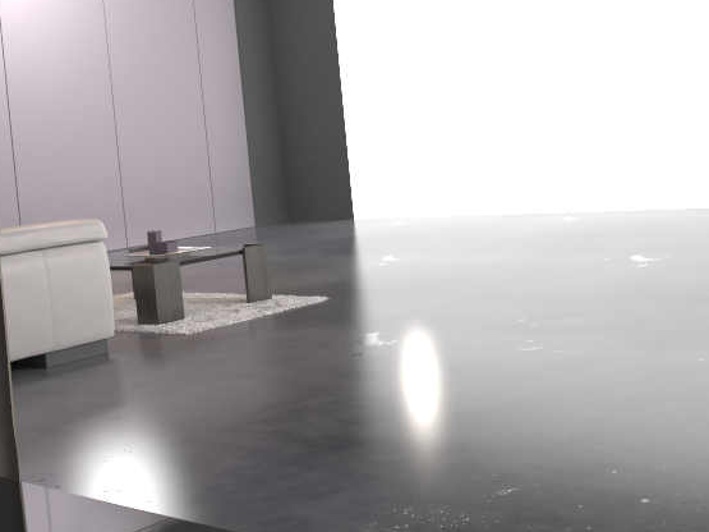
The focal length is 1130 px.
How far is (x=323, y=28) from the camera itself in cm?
1053

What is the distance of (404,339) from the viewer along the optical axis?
13.8 ft

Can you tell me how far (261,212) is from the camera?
1092 cm

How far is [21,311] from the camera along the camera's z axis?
13.8 ft

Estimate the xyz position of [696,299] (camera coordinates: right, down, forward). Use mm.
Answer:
(1338, 130, 4438)

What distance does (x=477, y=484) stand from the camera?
2456 millimetres

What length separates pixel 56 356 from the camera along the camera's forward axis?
172 inches

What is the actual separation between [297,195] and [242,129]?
871mm

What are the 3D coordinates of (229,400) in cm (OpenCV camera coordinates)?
(-38, 40, 349)

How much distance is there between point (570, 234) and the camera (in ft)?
24.1

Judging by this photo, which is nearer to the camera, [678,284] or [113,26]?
[678,284]

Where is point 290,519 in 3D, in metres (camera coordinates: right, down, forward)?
(-0.13, 0.51, 2.35)

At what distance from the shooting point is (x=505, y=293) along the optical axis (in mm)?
5091

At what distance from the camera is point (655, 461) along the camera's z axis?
249 centimetres

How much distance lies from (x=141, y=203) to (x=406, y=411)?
7.05m

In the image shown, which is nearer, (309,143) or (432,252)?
(432,252)

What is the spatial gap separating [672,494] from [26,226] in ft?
9.24

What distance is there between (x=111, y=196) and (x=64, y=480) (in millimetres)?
7025

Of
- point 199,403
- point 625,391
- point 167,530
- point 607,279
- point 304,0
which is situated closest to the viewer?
point 167,530

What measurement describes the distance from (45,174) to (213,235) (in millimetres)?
1701

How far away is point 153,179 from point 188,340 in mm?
5490

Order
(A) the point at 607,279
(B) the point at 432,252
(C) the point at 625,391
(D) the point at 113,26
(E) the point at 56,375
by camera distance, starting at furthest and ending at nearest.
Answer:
(D) the point at 113,26 > (B) the point at 432,252 > (A) the point at 607,279 > (E) the point at 56,375 > (C) the point at 625,391

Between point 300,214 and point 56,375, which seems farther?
point 300,214
